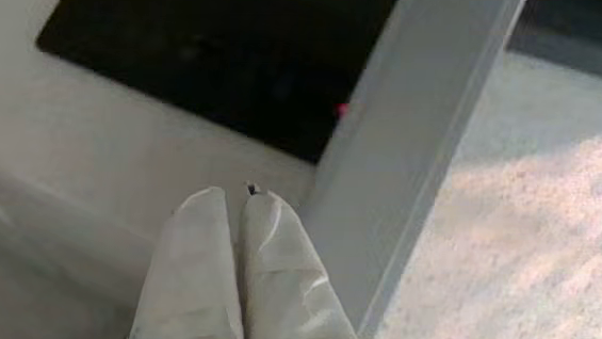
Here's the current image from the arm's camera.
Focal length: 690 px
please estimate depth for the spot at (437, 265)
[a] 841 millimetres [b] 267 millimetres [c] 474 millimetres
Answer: [c]
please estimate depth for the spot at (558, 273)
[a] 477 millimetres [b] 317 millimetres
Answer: [a]
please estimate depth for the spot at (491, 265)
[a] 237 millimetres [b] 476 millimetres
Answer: [b]
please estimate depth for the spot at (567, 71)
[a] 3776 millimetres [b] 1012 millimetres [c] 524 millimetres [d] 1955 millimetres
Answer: [c]
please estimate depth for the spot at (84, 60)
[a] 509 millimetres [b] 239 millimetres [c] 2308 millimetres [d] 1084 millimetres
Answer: [a]
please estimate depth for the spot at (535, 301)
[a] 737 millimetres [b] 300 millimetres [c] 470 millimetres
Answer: [c]
